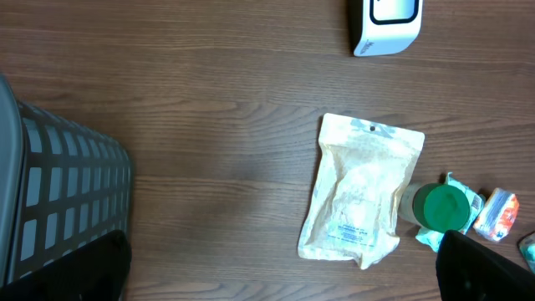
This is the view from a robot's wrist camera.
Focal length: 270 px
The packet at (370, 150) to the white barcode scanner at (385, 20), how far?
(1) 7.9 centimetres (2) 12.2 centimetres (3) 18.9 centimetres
3
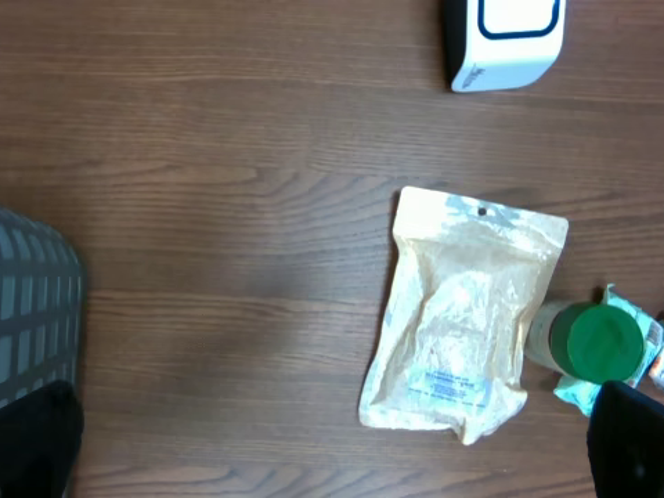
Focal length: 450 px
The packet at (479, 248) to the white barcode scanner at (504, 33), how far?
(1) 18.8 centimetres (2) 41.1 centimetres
1
